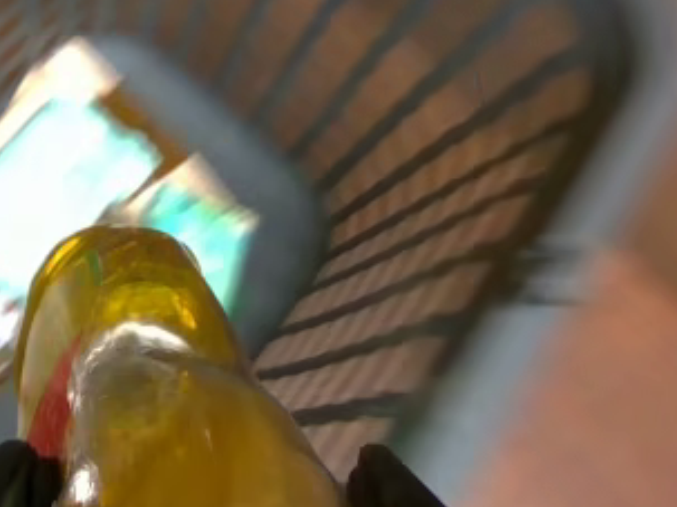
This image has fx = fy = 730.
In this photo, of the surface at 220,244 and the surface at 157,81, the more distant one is the surface at 157,81.
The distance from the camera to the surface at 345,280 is 41.7cm.
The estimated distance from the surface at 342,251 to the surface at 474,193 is 13.8cm.
